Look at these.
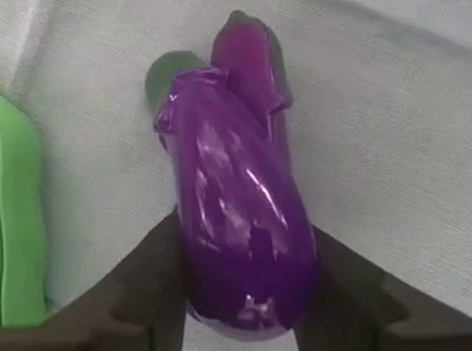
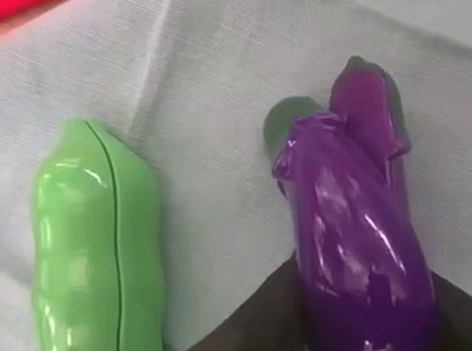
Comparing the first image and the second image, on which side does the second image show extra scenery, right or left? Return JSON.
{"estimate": "left"}
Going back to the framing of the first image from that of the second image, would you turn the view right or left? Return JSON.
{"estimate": "right"}
